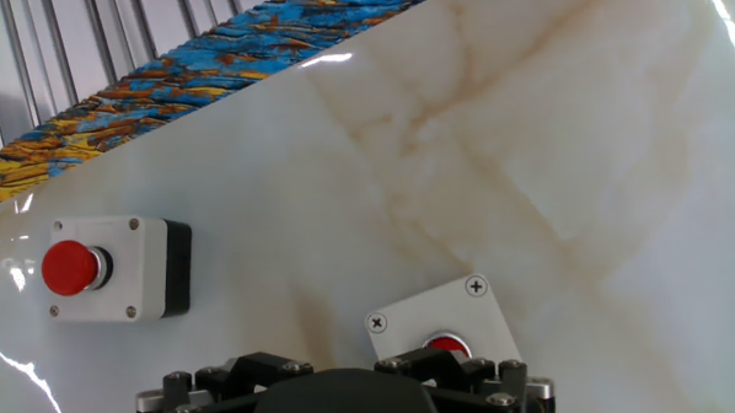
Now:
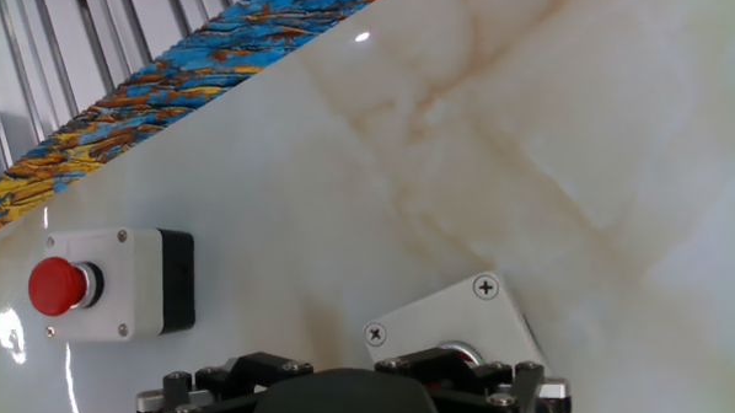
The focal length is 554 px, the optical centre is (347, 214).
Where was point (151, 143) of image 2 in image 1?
[153, 136]
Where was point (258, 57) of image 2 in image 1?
[265, 64]
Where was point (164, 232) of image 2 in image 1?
[168, 223]
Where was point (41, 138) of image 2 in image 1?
[36, 122]
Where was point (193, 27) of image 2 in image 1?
[201, 29]
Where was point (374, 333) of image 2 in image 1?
[376, 322]
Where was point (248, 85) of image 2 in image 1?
[253, 90]
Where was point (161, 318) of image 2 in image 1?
[163, 303]
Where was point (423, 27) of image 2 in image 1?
[421, 53]
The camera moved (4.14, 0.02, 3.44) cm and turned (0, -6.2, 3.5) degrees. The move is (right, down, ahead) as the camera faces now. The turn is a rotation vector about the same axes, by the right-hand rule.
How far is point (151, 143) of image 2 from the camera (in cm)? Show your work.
Same point in image 1: (153, 136)
Lens distortion: small
Without the rotation = (153, 136) rotated by (0, 6.2, -3.5) degrees = (214, 148)
Disparity in x = 214 - 151 = 63 px
Pixels from centre = 214 - 347 = -133 px
Depth = (focal length * move right - pixels from centre * move ahead) / disparity = (554 * 4.14 - (-133) * 3.44) / 63 = (2293.56 - (-457.52)) / 63 = 2751.08 / 63 = 43.7 cm
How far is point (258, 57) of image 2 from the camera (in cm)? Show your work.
Same point in image 1: (265, 64)
Lens distortion: small
Without the rotation = (265, 64) rotated by (0, 6.2, -3.5) degrees = (317, 69)
Disparity in x = 317 - 258 = 59 px
Pixels from centre = 317 - 347 = -30 px
Depth = (focal length * move right - pixels from centre * move ahead) / disparity = (554 * 4.14 - (-30) * 3.44) / 59 = (2293.56 - (-103.2)) / 59 = 2396.76 / 59 = 40.6 cm
